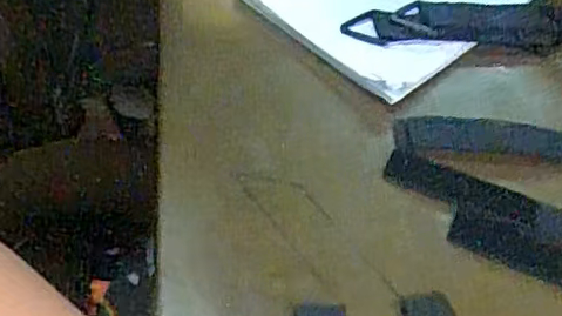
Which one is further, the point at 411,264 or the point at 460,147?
the point at 460,147

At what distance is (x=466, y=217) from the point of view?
1.285 feet

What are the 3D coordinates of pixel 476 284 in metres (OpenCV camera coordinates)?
(0.107, 0.069, 0.364)

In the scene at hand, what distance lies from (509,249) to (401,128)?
101 millimetres

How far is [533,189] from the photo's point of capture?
1.329ft

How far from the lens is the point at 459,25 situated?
1.534 feet

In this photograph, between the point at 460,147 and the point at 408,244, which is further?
the point at 460,147

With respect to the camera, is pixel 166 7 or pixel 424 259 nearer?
pixel 424 259

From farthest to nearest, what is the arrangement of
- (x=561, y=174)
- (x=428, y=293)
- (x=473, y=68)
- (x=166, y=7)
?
(x=166, y=7)
(x=473, y=68)
(x=561, y=174)
(x=428, y=293)

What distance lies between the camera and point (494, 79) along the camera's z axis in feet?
1.52

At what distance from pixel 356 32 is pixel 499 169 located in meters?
0.13

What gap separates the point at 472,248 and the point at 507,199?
1.70 inches

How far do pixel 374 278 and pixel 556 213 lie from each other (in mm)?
124

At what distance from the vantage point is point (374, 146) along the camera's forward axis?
1.368ft

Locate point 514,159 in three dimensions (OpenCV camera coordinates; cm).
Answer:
(14.6, 0.1, 41.9)

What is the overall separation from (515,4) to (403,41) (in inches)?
3.90

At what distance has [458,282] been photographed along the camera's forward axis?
36.5 centimetres

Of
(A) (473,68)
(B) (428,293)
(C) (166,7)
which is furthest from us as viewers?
(C) (166,7)

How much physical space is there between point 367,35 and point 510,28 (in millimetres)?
103

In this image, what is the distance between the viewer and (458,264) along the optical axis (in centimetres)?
37.2

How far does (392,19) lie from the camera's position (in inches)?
18.52

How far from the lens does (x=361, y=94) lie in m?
0.44

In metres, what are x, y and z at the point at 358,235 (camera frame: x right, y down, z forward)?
(0.044, 0.043, 0.380)
